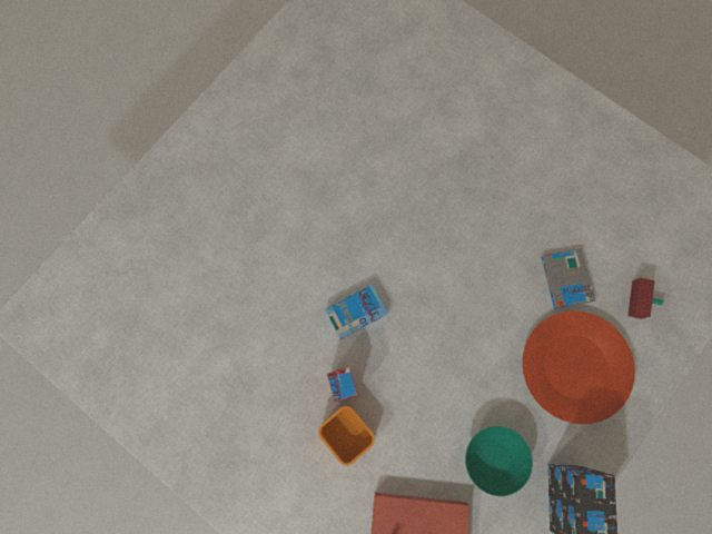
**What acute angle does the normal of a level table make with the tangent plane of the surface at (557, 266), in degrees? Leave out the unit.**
90

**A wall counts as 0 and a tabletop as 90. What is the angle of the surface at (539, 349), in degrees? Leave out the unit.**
73

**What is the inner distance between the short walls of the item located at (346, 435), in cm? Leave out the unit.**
7

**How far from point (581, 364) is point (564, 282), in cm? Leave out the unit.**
14

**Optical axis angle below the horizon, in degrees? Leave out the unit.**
77

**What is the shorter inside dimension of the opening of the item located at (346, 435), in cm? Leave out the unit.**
6

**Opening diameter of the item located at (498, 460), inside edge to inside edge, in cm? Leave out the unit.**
10

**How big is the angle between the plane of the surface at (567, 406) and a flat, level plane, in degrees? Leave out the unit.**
17

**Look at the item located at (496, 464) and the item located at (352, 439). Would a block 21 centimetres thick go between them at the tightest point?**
no

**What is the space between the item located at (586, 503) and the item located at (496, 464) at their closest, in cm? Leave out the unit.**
4

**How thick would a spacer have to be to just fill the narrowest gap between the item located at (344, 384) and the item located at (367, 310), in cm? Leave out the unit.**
5

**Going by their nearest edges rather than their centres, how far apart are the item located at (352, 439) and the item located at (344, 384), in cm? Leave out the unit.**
1

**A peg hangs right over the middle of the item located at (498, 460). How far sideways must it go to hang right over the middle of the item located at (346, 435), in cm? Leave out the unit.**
23

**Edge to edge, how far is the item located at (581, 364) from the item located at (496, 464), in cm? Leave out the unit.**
7

